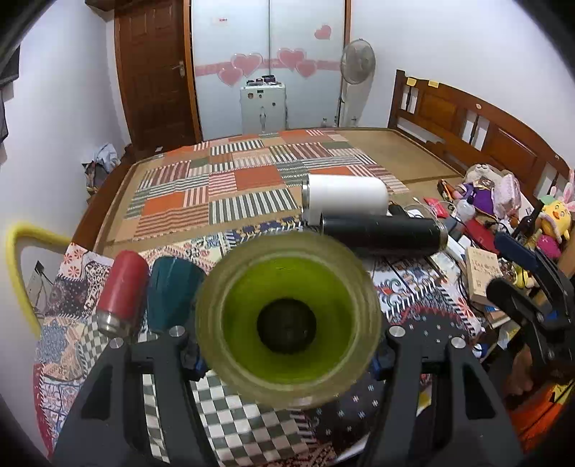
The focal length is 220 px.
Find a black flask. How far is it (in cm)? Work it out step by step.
Location: (385, 234)
Endpoints: (382, 254), (384, 215)
Span in the image = √((384 − 382)² + (254 − 215)²) = 39 px
Real span ≈ 5.4 cm
Depth = focal length × real span / span in the image = 220 × 5.4 / 39 = 30.5 cm
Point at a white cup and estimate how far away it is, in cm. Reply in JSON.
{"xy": [347, 198], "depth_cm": 31.6}
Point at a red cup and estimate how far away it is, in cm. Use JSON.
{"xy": [122, 291], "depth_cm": 21.6}
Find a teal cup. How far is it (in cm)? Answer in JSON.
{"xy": [173, 287], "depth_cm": 21.0}
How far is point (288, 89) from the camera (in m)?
1.817
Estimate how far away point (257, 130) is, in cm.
168.1
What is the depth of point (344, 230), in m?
0.283
